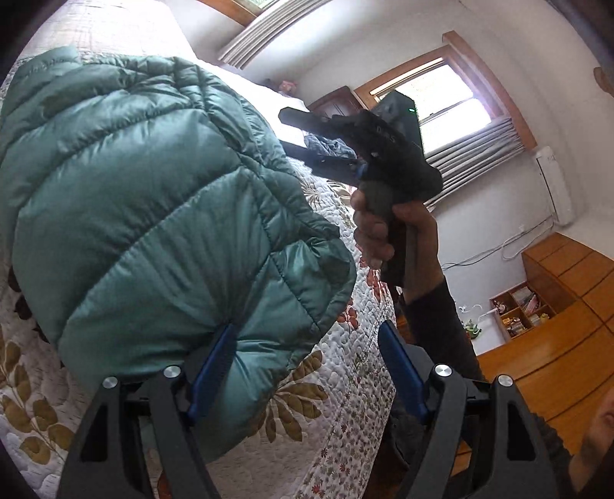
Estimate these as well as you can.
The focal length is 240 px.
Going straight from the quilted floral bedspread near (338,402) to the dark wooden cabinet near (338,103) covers 263 centimeters.
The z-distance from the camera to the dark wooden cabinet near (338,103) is 210 centimeters.
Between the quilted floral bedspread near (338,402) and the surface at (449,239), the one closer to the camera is the quilted floral bedspread near (338,402).
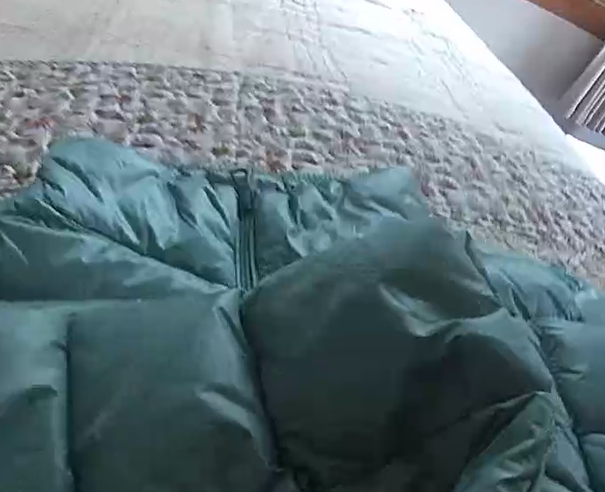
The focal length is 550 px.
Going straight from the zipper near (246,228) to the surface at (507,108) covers 40 centimeters.
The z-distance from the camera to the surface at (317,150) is 33 centimeters.
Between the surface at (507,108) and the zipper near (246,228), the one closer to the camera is the zipper near (246,228).
